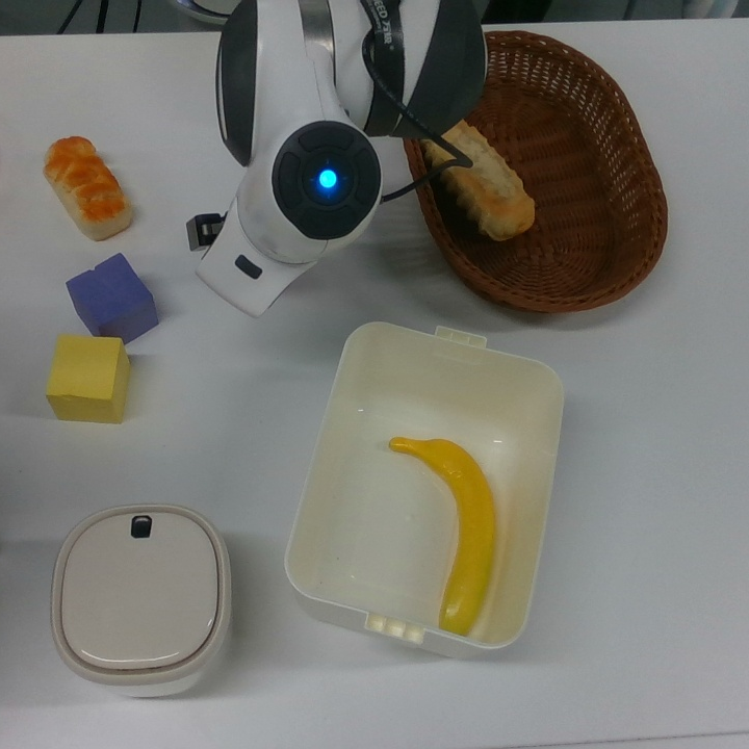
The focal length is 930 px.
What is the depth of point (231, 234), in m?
0.701
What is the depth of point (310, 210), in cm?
57.1
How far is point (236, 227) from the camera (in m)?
0.699
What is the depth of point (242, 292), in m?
0.713
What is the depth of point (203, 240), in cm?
80.0
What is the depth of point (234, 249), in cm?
70.4
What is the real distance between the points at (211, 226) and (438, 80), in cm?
26.4
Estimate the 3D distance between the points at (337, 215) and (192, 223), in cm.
27.4
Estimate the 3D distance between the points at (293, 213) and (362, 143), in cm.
6.0
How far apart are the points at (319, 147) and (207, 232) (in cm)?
25.6
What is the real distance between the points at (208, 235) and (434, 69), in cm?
27.2
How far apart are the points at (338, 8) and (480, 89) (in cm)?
11.2
